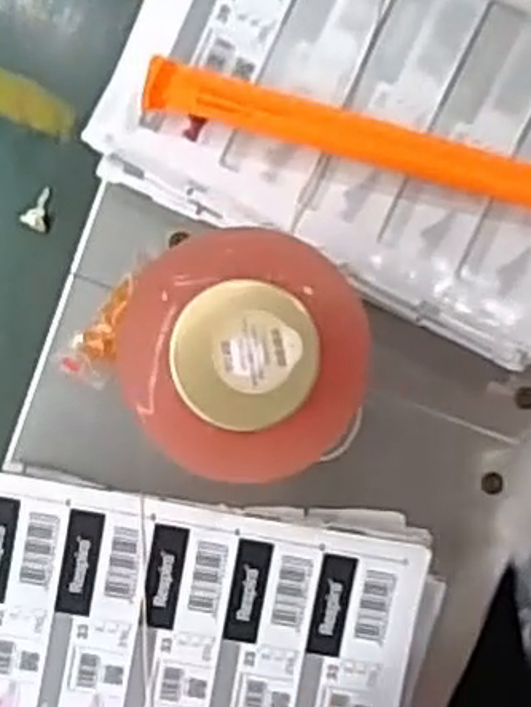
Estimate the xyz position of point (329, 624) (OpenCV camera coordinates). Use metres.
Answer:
(0.033, 0.140, 0.510)

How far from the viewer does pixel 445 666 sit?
536 mm

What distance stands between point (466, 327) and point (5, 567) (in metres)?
0.262

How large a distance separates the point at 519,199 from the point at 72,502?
269 mm

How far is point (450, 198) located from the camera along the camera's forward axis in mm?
525

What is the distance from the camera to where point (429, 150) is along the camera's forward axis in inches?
20.10

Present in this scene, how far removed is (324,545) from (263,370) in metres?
0.163

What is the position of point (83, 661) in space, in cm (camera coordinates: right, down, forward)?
(-9.2, 15.7, 50.2)

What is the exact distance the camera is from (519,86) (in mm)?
524

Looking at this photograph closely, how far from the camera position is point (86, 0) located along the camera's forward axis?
1.860 ft

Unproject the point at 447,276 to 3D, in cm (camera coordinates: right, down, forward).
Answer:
(9.1, -3.7, 52.2)

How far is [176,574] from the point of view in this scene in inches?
19.99

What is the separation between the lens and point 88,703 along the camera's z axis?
0.499 meters

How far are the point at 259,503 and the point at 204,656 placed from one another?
84 mm

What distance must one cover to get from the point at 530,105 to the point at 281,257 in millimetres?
193

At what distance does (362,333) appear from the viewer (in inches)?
16.30

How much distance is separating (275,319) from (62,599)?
0.217m

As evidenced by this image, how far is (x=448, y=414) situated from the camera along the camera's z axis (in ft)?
1.769
